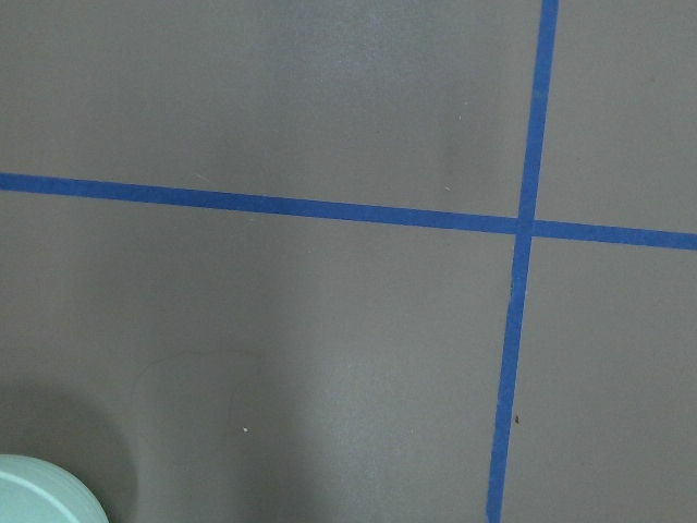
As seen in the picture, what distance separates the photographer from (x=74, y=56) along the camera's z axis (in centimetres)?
29.3

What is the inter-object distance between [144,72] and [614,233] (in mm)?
301

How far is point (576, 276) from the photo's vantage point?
313 mm

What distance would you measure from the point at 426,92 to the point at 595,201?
0.124 metres

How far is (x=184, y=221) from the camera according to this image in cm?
30.2

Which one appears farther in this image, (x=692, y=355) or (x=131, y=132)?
(x=692, y=355)

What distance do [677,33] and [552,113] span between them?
92 millimetres

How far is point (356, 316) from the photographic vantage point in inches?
12.20

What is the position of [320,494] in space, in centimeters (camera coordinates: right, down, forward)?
(-1.8, 14.8, 31.6)

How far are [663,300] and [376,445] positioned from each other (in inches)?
7.99

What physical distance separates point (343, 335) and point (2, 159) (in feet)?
0.748

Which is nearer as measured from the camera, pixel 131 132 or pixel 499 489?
pixel 131 132

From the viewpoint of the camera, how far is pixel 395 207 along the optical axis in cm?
30.6

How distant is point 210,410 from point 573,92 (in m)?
0.295

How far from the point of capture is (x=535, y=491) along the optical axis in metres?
0.321

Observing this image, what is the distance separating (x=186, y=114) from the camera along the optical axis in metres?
0.298

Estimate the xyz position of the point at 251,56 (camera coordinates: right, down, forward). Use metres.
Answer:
(-0.058, -0.120, 0.297)

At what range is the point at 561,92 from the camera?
0.305 metres

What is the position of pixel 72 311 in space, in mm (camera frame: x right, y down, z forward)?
(-167, 31, 303)

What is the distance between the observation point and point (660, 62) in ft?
1.004
